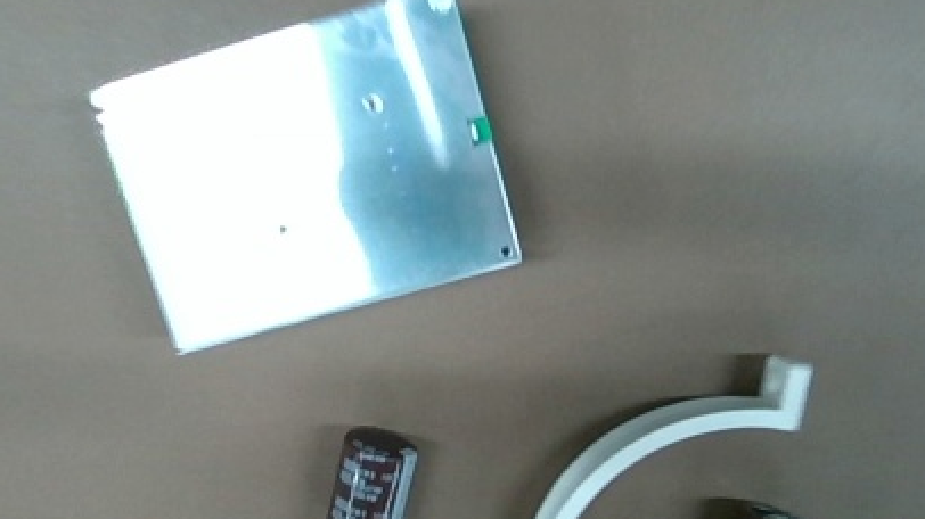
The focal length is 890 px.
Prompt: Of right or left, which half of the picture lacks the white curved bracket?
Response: Left.

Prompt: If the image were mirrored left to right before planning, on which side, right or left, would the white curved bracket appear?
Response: Left.

